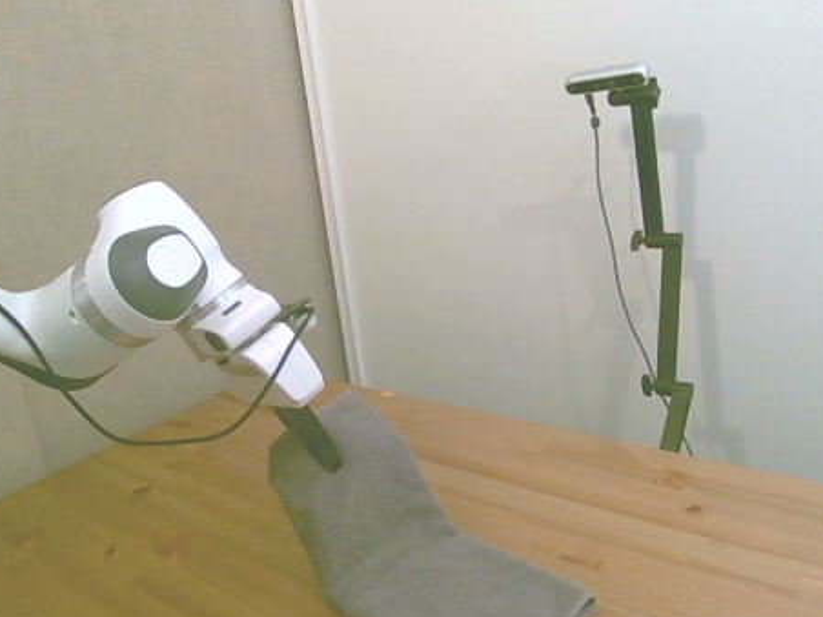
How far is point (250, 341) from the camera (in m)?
0.67
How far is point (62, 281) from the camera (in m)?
0.63
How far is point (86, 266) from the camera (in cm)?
60.7
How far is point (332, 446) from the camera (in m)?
0.76
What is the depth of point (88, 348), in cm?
62.1
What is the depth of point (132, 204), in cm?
66.2
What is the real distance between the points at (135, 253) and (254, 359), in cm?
13.9
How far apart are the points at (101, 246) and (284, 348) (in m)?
0.18
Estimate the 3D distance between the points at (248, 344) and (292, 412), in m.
0.11
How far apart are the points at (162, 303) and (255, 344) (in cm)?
9.6
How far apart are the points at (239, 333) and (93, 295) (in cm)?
12.8
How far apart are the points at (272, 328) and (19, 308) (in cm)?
22.0
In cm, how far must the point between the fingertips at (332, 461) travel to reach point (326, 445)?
2.5
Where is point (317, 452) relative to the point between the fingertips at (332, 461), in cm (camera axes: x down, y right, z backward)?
-1.4, -1.4, 1.9
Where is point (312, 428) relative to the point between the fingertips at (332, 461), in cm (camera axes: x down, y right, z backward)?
-4.0, -1.9, 2.4
